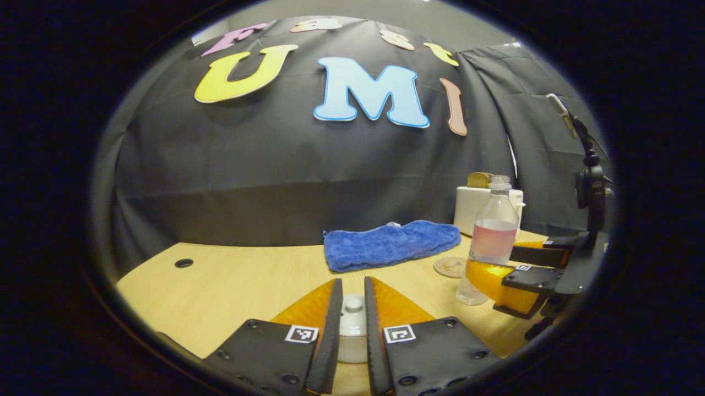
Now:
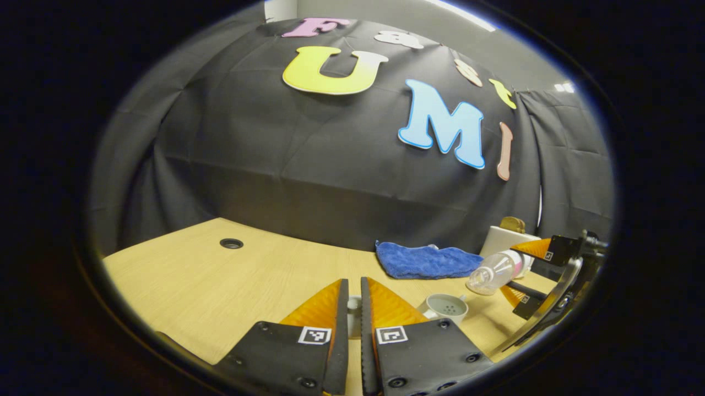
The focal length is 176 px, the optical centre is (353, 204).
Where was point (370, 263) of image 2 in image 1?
[316, 259]
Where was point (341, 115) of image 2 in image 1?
[253, 113]
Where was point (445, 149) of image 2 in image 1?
[374, 116]
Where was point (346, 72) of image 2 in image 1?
[253, 71]
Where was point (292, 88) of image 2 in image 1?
[202, 103]
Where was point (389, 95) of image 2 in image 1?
[302, 79]
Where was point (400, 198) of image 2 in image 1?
[333, 180]
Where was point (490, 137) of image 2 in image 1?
[430, 94]
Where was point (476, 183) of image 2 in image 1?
[425, 144]
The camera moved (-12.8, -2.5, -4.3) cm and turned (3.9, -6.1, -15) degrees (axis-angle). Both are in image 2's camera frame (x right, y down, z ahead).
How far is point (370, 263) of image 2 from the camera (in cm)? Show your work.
Same point in image 1: (316, 259)
Lens distortion: too large to triangulate
Depth ≈ 43.0 cm
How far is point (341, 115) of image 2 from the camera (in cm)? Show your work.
Same point in image 1: (253, 113)
Lens distortion: too large to triangulate
Depth ≈ 45.3 cm
